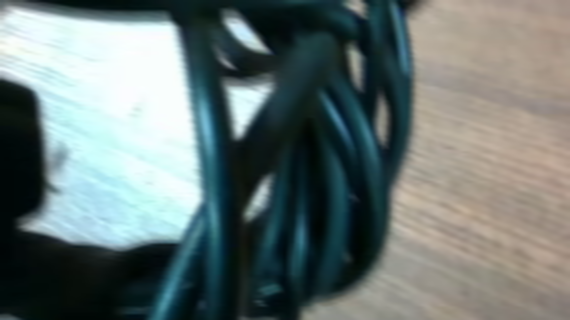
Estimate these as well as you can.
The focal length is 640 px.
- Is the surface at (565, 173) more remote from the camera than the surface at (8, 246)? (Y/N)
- Y
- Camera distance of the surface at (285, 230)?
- Around 9.8 centimeters
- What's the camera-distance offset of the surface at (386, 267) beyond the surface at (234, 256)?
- Around 16.1 centimeters
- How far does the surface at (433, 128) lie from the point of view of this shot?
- Around 23.9 centimeters
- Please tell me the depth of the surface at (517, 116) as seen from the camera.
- Around 23.3 centimeters
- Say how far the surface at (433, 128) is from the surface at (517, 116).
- Around 2.6 centimeters
